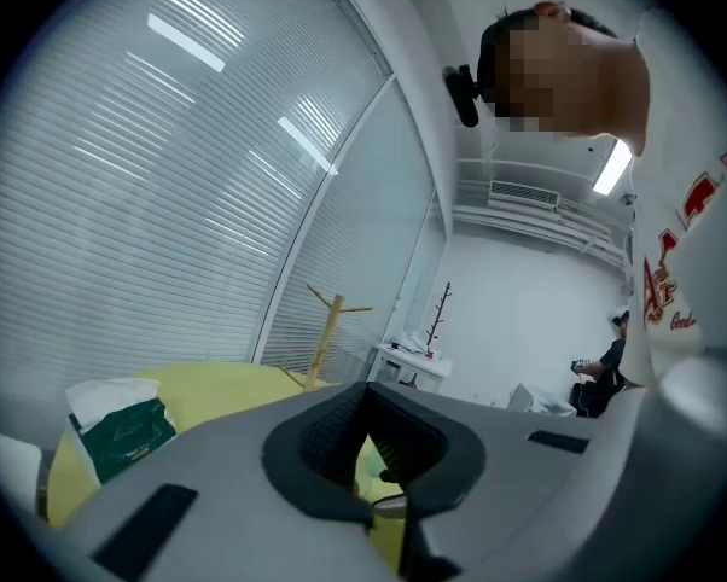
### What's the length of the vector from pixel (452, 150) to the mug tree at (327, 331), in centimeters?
Roughly 242.4 centimeters in a straight line.

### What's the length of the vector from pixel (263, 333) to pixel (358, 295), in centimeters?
Roughly 56.8 centimeters in a straight line.

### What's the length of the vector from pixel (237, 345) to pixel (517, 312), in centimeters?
Roughly 286.2 centimeters in a straight line.

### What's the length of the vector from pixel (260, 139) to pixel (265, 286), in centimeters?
Roughly 47.6 centimeters in a straight line.

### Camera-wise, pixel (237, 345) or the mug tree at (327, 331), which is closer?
I'd say the mug tree at (327, 331).

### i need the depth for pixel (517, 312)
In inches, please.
Looks like 77.8 inches.

